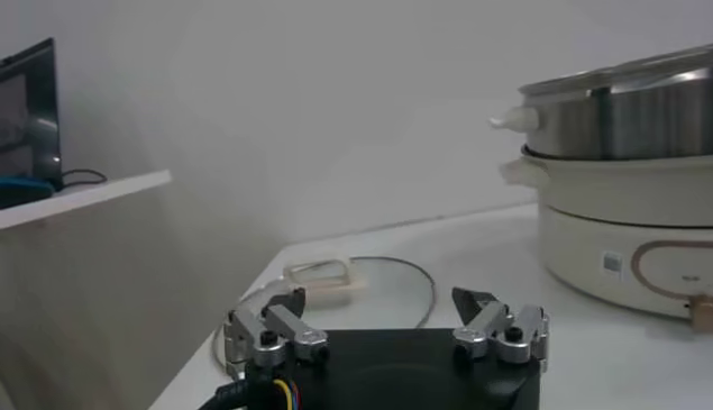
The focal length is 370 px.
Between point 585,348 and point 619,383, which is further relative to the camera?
point 585,348

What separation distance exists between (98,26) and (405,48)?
583mm

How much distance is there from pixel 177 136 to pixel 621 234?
2.443 feet

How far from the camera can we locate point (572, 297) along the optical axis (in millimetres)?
380

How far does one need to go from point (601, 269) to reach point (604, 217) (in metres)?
0.049

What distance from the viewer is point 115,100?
29.05 inches

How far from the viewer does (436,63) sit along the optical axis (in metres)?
0.656

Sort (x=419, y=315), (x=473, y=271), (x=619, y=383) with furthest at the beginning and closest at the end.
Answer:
(x=473, y=271)
(x=419, y=315)
(x=619, y=383)

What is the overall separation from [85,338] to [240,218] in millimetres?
545

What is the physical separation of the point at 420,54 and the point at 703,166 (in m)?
0.477

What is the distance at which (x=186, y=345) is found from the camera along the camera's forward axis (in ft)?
2.899

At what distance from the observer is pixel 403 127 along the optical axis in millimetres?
692

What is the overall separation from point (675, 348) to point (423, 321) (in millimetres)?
209

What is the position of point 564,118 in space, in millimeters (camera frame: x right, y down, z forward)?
(188, -78, 335)

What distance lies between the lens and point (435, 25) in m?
0.640

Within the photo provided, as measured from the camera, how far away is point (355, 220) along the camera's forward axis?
75.2cm

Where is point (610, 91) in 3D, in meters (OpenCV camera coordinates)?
(0.201, -0.090, 0.292)

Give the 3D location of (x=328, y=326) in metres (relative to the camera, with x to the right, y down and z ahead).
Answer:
(-0.033, 0.141, 0.428)

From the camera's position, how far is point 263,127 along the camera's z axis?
72.0cm

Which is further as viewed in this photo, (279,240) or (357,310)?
(279,240)

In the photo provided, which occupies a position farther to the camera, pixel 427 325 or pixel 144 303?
pixel 144 303

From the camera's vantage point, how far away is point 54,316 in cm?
90.3

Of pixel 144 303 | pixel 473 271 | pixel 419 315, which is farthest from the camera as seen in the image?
pixel 144 303
